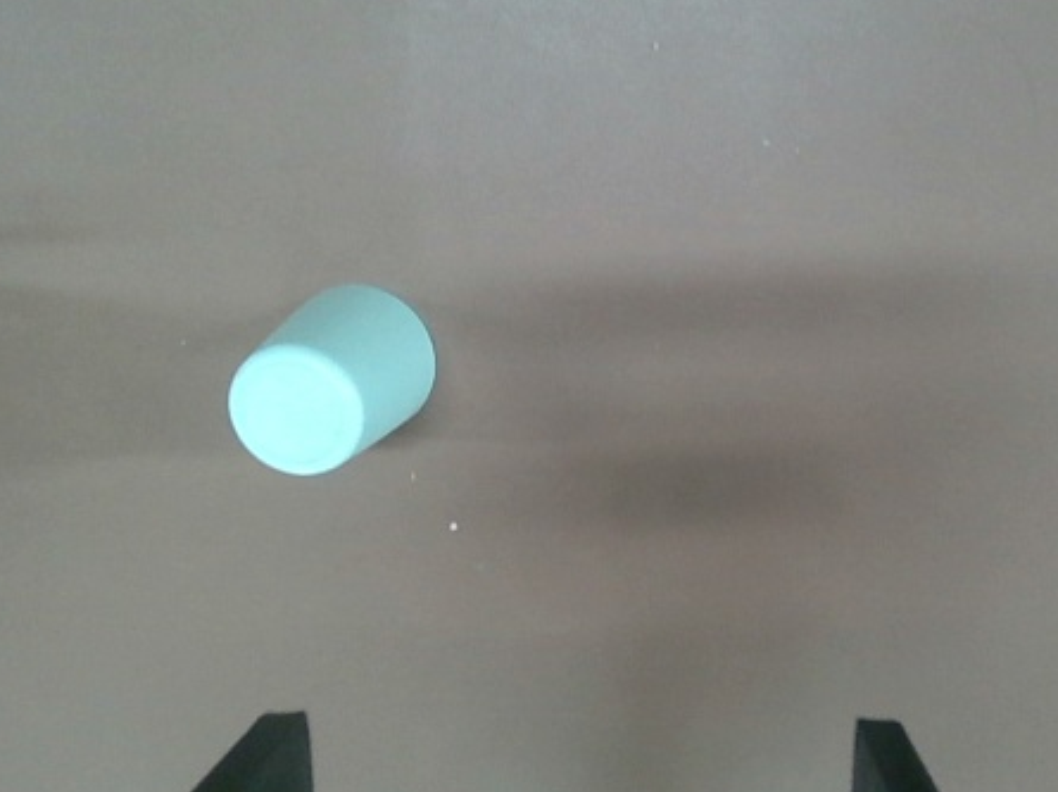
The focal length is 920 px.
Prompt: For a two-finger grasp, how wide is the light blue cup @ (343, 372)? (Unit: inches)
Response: I'd estimate 2.4 in.

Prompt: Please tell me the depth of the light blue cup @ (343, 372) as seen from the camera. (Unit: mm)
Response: Roughly 371 mm.

